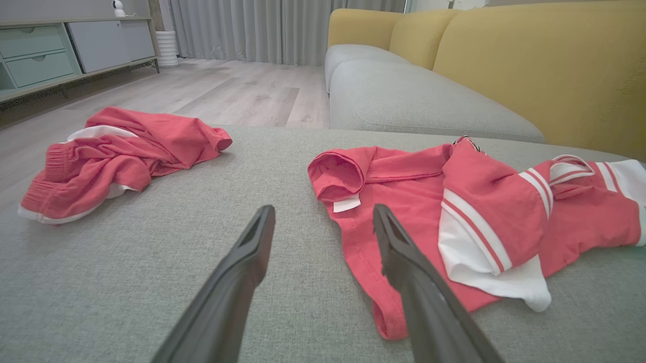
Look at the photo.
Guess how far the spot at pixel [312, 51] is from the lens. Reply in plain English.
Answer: Looking through the camera, the spot at pixel [312, 51] is about 334.4 cm away.
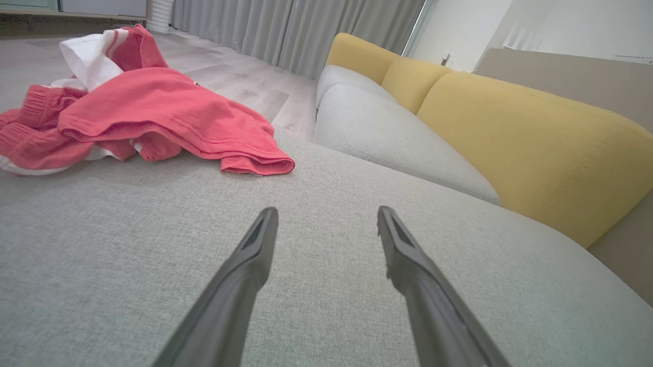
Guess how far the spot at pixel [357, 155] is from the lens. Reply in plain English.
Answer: Looking through the camera, the spot at pixel [357, 155] is about 66.2 cm away.
